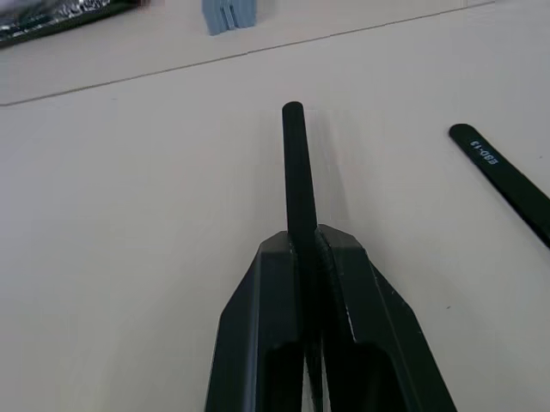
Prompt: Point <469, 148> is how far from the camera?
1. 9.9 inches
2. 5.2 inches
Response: 2. 5.2 inches

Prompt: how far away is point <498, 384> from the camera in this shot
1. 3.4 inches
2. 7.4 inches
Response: 1. 3.4 inches

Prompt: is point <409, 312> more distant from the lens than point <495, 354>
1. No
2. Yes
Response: 1. No

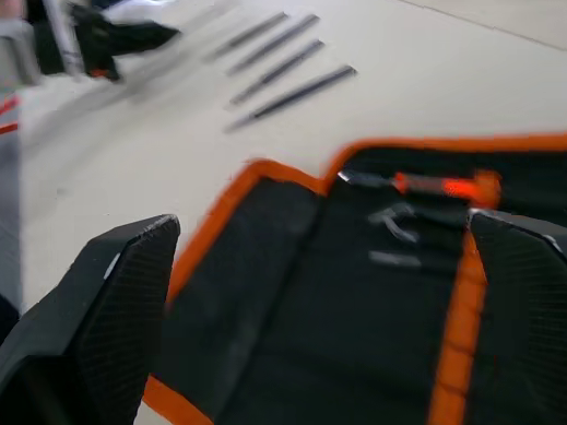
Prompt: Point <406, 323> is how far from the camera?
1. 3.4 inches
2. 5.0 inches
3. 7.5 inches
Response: 3. 7.5 inches

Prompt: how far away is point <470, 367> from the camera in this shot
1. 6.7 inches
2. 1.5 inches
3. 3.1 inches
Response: 1. 6.7 inches

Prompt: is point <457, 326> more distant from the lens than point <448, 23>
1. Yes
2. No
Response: 2. No

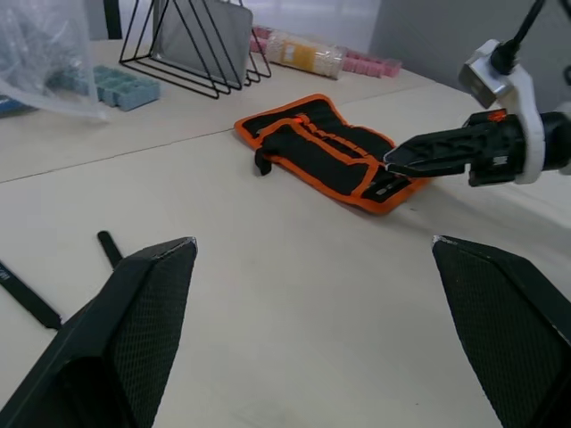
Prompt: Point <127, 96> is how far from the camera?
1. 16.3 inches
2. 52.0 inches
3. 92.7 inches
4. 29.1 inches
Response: 1. 16.3 inches

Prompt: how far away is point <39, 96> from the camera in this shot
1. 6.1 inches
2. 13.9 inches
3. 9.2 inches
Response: 2. 13.9 inches

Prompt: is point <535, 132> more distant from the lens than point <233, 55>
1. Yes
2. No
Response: 2. No

